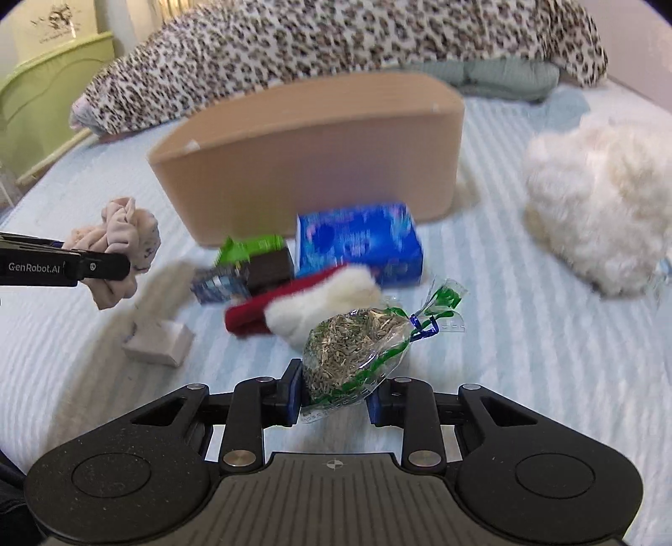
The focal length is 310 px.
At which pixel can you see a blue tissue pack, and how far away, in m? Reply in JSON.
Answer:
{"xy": [361, 244], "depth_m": 0.225}

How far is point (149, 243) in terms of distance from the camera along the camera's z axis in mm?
216

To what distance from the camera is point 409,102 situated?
0.345 m

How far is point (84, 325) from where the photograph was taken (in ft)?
0.848

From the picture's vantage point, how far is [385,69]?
0.553 m

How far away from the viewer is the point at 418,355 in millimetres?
203

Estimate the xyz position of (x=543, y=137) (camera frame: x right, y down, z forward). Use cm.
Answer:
(18.3, -13.7, 20.3)

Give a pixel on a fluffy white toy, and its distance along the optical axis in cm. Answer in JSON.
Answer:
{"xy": [597, 210], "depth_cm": 17.7}

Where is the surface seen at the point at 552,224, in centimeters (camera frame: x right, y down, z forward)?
(18.2, -5.9, 21.1)

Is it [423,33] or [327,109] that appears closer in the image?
[327,109]

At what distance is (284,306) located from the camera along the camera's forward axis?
19.3cm

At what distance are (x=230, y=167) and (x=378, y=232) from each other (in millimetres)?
130

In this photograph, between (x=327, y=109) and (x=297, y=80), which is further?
(x=297, y=80)

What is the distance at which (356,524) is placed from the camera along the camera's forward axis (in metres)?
0.042

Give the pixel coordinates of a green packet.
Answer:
(252, 246)

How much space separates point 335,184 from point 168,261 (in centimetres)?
19.8

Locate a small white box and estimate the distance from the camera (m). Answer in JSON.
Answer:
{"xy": [158, 338], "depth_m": 0.219}

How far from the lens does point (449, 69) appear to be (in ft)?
1.778

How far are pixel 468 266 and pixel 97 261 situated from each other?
0.272 meters

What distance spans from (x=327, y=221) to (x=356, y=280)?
82 millimetres

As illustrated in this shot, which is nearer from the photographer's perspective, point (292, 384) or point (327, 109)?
point (292, 384)
